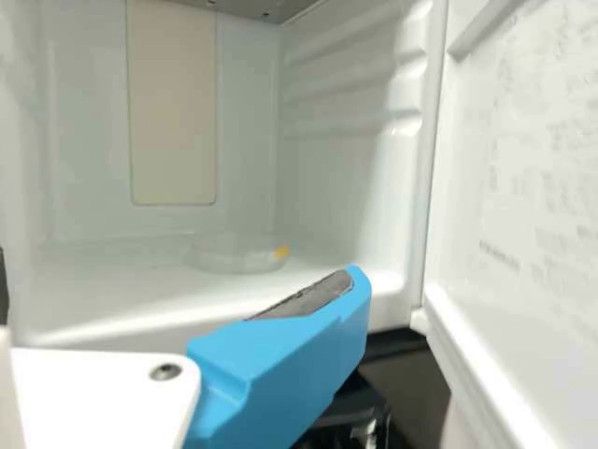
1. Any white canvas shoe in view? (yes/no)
No
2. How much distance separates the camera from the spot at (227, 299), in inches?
11.7 inches
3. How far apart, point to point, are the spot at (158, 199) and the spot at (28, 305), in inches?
11.1 inches
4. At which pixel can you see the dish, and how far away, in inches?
(235, 257), 14.4 inches
